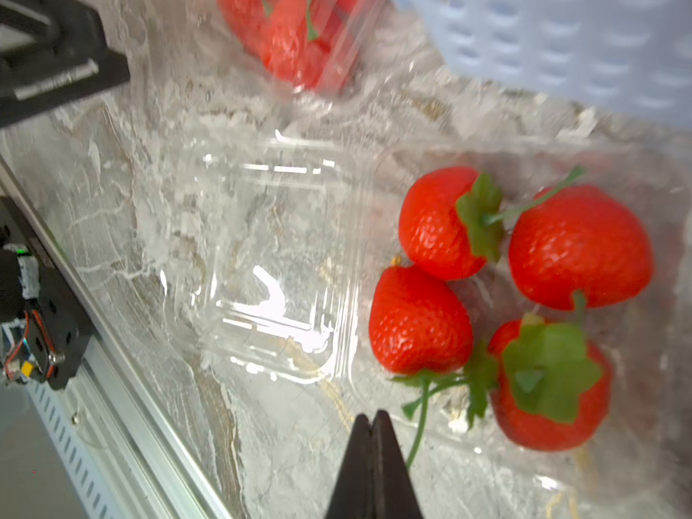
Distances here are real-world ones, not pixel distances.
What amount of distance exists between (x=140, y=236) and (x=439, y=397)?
0.775ft

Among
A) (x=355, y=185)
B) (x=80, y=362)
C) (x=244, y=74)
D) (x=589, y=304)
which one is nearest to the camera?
(x=589, y=304)

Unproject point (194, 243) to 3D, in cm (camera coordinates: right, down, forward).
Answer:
(-10.0, -1.1, 23.0)

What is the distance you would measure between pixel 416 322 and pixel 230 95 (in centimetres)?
17.8

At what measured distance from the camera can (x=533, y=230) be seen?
0.336ft

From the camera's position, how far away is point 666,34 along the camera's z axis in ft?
0.203

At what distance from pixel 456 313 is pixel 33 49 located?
17.2 centimetres

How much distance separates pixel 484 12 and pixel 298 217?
0.422 feet

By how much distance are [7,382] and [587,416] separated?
485 mm

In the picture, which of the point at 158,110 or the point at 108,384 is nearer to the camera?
the point at 158,110

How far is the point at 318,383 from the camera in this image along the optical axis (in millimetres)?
182

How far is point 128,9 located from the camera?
0.263 metres

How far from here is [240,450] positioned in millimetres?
213

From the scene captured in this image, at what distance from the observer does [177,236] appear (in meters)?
0.239

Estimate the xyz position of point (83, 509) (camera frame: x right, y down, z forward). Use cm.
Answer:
(-21.7, 19.4, 30.3)

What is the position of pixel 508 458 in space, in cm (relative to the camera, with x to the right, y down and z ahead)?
(6.9, 7.7, 13.5)

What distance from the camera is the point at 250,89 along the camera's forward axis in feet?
0.664

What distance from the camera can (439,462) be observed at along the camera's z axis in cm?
15.0

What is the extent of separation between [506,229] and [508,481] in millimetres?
98

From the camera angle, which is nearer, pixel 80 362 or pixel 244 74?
pixel 244 74

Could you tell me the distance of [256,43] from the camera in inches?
6.04

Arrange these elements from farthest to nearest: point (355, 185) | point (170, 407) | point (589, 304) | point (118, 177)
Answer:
point (118, 177) > point (170, 407) > point (355, 185) > point (589, 304)
